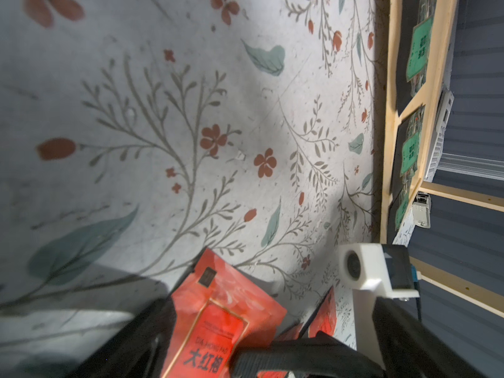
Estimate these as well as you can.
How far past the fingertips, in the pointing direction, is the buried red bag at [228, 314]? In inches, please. 0.7
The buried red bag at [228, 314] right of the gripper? Nope
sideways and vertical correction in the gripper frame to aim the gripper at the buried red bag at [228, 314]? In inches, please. 1.0 to the left / 1.2 down
